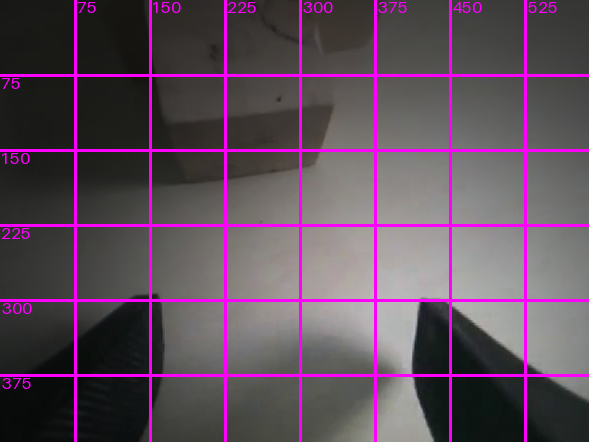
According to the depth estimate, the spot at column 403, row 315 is 13.8 cm from the camera.
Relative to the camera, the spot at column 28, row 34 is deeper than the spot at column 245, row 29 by 3.7 cm.
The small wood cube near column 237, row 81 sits 11.1 cm from the camera.
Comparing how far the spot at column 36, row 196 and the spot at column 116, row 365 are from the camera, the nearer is the spot at column 116, row 365.
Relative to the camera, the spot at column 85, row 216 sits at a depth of 13.8 cm.
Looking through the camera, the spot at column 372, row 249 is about 14.2 cm away.
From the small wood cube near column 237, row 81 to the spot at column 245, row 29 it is 1.4 cm.
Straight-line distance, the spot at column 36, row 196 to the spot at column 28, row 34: 5.5 cm.
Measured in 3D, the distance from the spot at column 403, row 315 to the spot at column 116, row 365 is 7.8 cm.
